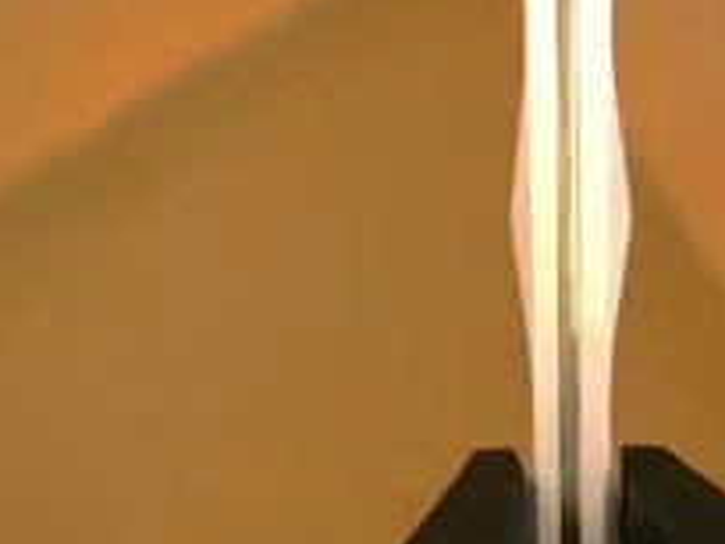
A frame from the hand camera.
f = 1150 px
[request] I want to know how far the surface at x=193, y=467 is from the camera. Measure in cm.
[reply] 19.7 cm
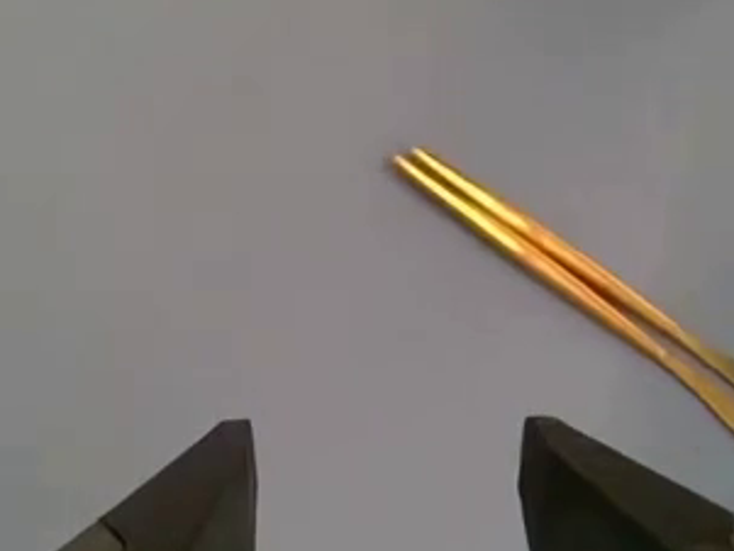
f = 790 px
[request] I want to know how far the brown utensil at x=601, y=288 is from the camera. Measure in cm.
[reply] 31.7 cm
